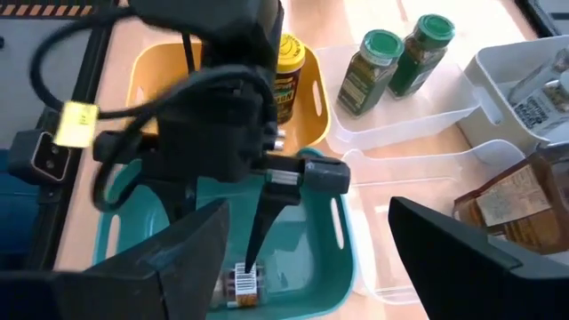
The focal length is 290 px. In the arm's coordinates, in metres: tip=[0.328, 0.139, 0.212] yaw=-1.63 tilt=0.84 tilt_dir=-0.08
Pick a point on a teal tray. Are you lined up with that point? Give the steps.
Teal tray: pixel (329, 268)
Going straight down, the gripper lands at: (289, 274)
Offset right in the image ~ 0.041 m
Offset up in the image ~ 0.003 m
Image right, in the arm's axes = (cos(yaw), sin(yaw)) = (cos(-1.63), sin(-1.63)) = (-0.059, -0.998)
Image up, in the arm's axes = (-sin(yaw), cos(yaw)) = (0.998, -0.059)
Move = offset right * image right + offset up * image up = 0.041 * (-0.059, -0.998) + 0.003 * (0.998, -0.059) = (0.001, -0.041) m
New position = tip + move = (0.328, 0.139) + (0.001, -0.041) = (0.329, 0.098) m
Length of the move = sqrt(0.001**2 + (-0.041)**2) = 0.041 m
Lined up (within 0.02 m)? 0.041 >= 0.02, so no
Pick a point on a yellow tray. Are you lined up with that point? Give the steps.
Yellow tray: pixel (156, 66)
Going straight down, the gripper lands at: (289, 274)
Offset right in the image ~ -0.158 m
Offset up in the image ~ 0.221 m
Image right, in the arm's axes = (cos(yaw), sin(yaw)) = (cos(-1.63), sin(-1.63)) = (-0.059, -0.998)
Image up, in the arm's axes = (-sin(yaw), cos(yaw)) = (0.998, -0.059)
Move = offset right * image right + offset up * image up = -0.158 * (-0.059, -0.998) + 0.221 * (0.998, -0.059) = (0.230, 0.145) m
New position = tip + move = (0.328, 0.139) + (0.230, 0.145) = (0.558, 0.284) m
Length of the move = sqrt(0.230**2 + 0.145**2) = 0.272 m
Lined up (within 0.02 m)? 0.272 >= 0.02, so no
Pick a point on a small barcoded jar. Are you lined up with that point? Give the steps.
Small barcoded jar: pixel (238, 286)
Going straight down, the gripper lands at: (289, 274)
Offset right in the image ~ -0.049 m
Offset up in the image ~ -0.014 m
Image right, in the arm's axes = (cos(yaw), sin(yaw)) = (cos(-1.63), sin(-1.63)) = (-0.059, -0.998)
Image up, in the arm's axes = (-sin(yaw), cos(yaw)) = (0.998, -0.059)
Move = offset right * image right + offset up * image up = -0.049 * (-0.059, -0.998) + (-0.014) * (0.998, -0.059) = (-0.011, 0.050) m
New position = tip + move = (0.328, 0.139) + (-0.011, 0.050) = (0.317, 0.189) m
Length of the move = sqrt((-0.011)**2 + 0.050**2) = 0.051 m
Lined up (within 0.02 m)? 0.051 >= 0.02, so no
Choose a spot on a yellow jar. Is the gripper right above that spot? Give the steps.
Yellow jar: pixel (286, 75)
Going straight down, the gripper lands at: (289, 274)
Offset right in the image ~ -0.005 m
Offset up in the image ~ 0.184 m
Image right, in the arm's axes = (cos(yaw), sin(yaw)) = (cos(-1.63), sin(-1.63)) = (-0.059, -0.998)
Image up, in the arm's axes = (-sin(yaw), cos(yaw)) = (0.998, -0.059)
Move = offset right * image right + offset up * image up = -0.005 * (-0.059, -0.998) + 0.184 * (0.998, -0.059) = (0.184, -0.006) m
New position = tip + move = (0.328, 0.139) + (0.184, -0.006) = (0.512, 0.133) m
Length of the move = sqrt(0.184**2 + (-0.006)**2) = 0.184 m
Lined up (within 0.02 m)? 0.184 >= 0.02, so no
